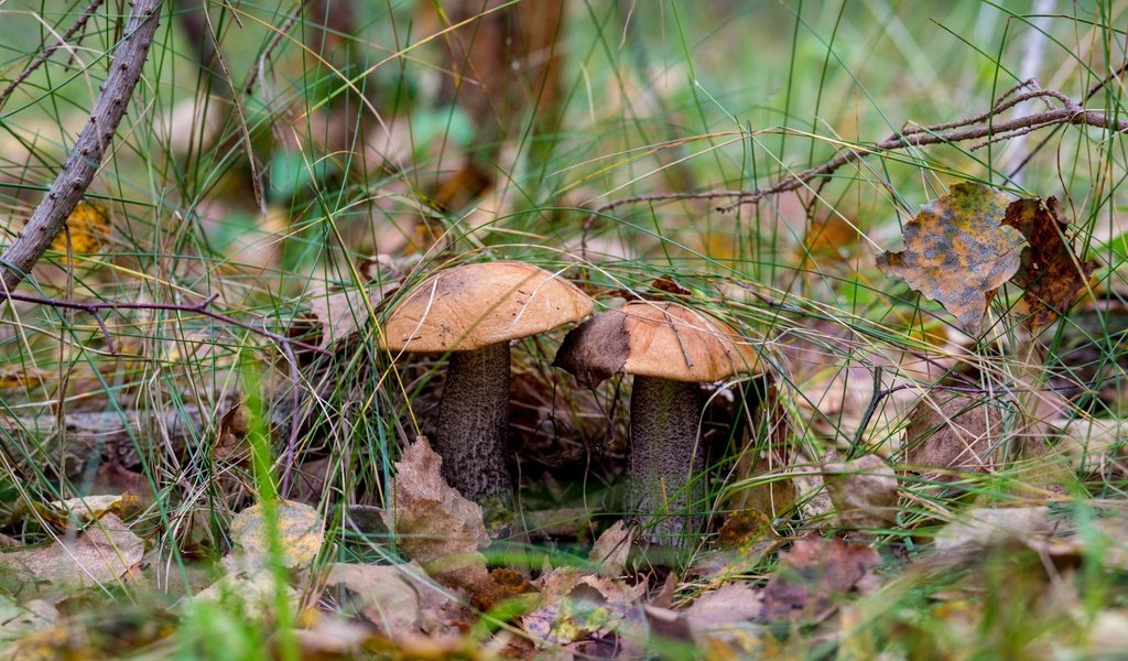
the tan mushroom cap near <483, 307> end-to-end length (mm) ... 76
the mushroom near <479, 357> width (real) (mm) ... 79
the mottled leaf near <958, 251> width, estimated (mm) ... 47
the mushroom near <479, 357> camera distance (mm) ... 499
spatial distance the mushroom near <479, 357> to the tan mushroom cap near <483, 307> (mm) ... 53
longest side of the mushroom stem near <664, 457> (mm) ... 66
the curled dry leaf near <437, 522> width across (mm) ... 31
